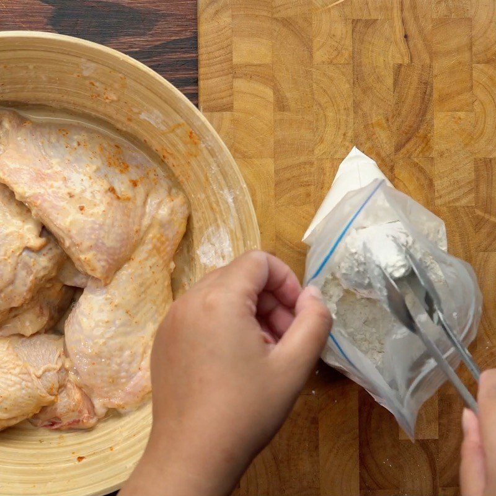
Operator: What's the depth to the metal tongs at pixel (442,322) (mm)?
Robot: 516 mm.
